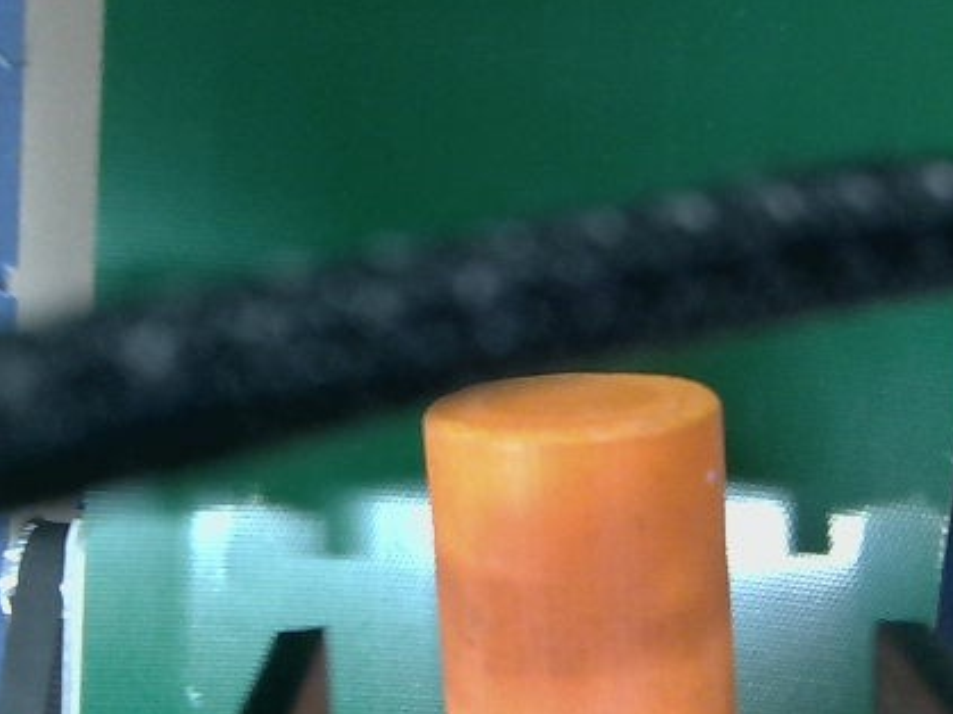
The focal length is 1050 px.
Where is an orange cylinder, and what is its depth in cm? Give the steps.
Pixel: (576, 485)
Edges: (441, 611), (727, 597)
Size in the image = √((727 − 441)² + (611 − 597)²) = 286 px
Actual size ≈ 3.9 cm
Distance = focal length × actual size ÷ size in the image = 1050 × 3.9 ÷ 286 = 14.3 cm
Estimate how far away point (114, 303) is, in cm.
17.5
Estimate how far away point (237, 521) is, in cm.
17.9
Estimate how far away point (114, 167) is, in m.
0.174
